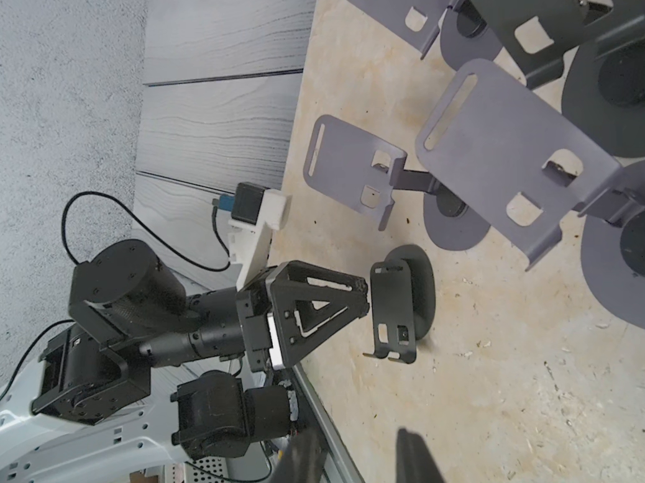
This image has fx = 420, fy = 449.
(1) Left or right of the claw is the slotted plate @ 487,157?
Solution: right
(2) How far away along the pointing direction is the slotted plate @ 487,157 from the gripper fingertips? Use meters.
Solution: 0.126 meters
